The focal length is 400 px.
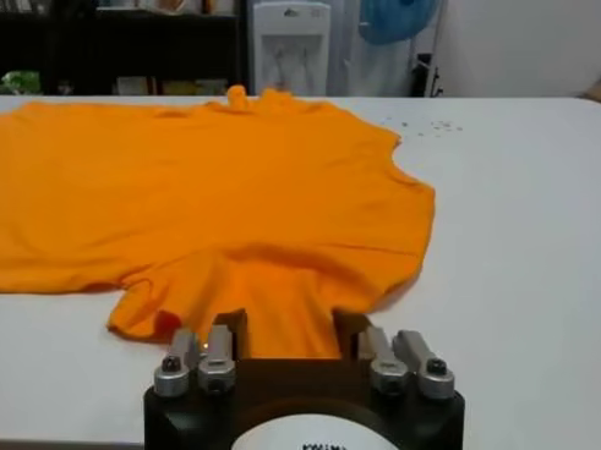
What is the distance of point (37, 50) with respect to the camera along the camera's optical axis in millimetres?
1780

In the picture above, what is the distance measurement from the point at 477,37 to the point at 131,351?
2231 mm

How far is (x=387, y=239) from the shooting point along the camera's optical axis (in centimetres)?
28.5

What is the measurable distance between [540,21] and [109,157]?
7.301ft

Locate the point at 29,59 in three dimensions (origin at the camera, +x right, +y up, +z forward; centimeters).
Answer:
(-122.5, 75.2, 171.9)

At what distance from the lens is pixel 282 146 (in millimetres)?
425

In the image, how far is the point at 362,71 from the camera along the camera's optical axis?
6.628 feet

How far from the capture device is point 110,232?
0.279 meters

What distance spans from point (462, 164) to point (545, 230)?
0.378 ft

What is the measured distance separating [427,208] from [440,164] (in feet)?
0.318

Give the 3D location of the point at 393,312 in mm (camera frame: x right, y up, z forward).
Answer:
(51, -49, 227)

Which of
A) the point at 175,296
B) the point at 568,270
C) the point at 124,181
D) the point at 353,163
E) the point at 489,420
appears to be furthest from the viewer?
the point at 353,163

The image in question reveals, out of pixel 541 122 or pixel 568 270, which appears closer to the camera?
pixel 568 270

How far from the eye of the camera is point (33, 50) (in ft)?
5.827

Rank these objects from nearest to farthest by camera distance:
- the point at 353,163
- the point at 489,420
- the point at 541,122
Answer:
the point at 489,420 < the point at 353,163 < the point at 541,122

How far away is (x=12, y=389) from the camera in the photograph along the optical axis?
17.2cm

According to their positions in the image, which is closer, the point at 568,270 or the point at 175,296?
the point at 175,296

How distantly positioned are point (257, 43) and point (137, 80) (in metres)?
0.660

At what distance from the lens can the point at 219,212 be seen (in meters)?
0.311

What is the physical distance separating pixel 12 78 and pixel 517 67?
237.3 centimetres

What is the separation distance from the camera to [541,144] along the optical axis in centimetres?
45.2

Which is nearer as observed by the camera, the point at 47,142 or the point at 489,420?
the point at 489,420

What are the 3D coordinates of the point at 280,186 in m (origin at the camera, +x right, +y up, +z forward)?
(-0.018, 0.034, 0.350)
